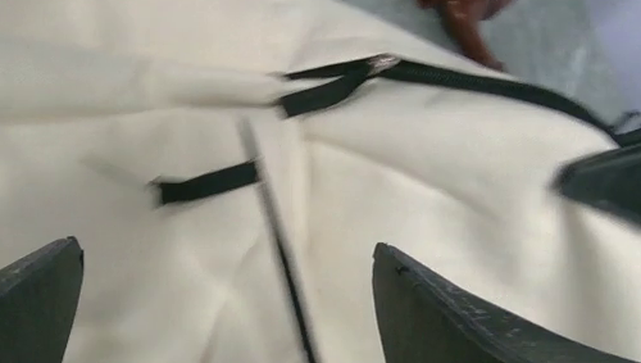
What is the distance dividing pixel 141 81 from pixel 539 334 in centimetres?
20.2

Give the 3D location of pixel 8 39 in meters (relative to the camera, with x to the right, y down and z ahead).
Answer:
(-0.119, -0.055, 0.197)

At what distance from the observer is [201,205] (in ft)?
0.81

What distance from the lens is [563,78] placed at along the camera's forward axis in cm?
56.2

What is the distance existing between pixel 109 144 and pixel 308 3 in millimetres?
119

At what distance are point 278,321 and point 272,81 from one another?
0.11m

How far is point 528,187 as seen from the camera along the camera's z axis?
24.1 cm

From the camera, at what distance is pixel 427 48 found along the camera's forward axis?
0.27 metres

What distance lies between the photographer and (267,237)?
261 mm

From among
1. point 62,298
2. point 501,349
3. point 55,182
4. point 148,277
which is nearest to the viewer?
point 501,349

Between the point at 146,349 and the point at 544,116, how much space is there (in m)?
0.19

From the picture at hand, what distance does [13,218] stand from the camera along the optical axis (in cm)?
18.5

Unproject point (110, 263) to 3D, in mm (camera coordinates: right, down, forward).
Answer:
(-85, 33, 214)

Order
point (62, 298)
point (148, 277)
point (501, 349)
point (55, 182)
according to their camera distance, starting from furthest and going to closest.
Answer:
point (148, 277)
point (55, 182)
point (62, 298)
point (501, 349)

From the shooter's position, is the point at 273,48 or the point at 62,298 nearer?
the point at 62,298

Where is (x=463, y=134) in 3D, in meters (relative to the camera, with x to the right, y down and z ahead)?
(0.060, -0.020, 0.246)

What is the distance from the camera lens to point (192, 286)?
0.795ft

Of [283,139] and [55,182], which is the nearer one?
[55,182]

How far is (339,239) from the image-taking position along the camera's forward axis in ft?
0.89

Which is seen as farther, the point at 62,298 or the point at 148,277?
the point at 148,277

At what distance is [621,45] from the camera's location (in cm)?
62.7

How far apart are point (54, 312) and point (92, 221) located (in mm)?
96

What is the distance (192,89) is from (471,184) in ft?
0.43
